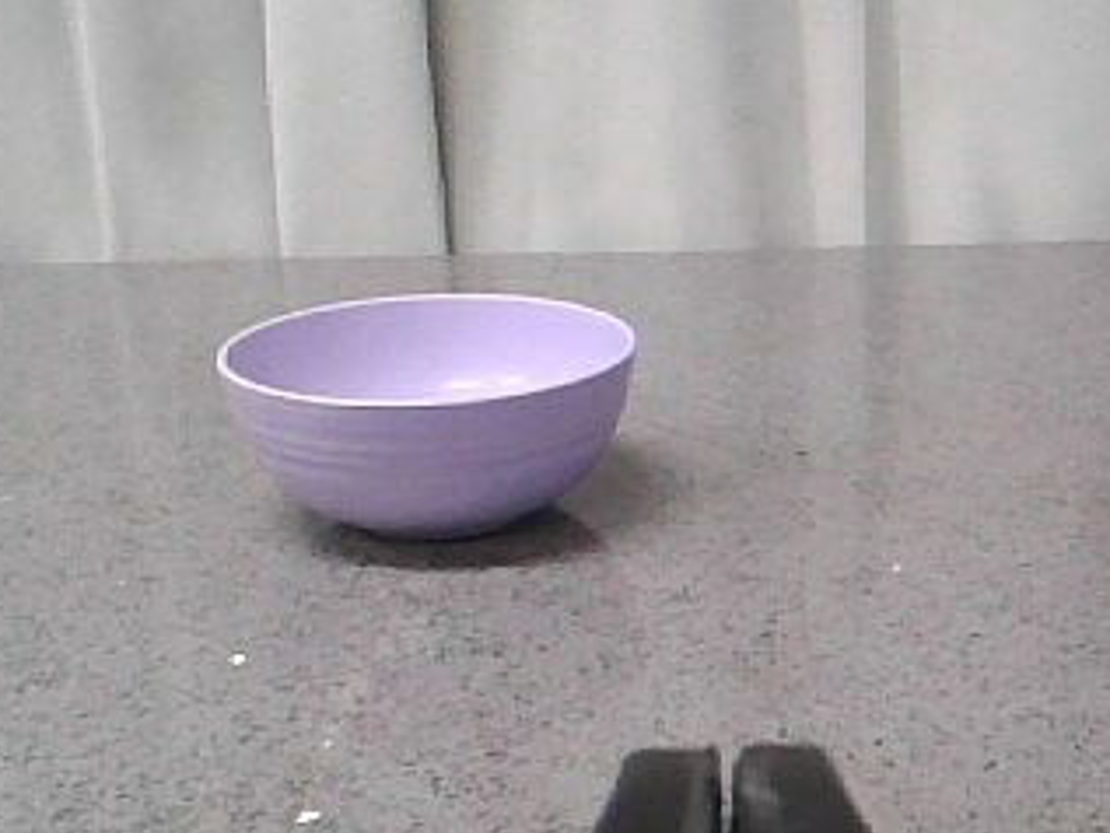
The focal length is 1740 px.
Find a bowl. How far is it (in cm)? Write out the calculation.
Pixel: (425, 411)
Endpoints: (236, 416), (618, 416)
Size in the image = 618 - 236 = 382 px
Real size ≈ 11.6 cm
Depth = focal length * real size / size in the image = 1740 * 11.6 / 382 = 52.8 cm
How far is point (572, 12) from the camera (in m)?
0.956
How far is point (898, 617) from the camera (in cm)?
49.3
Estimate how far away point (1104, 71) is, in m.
0.950
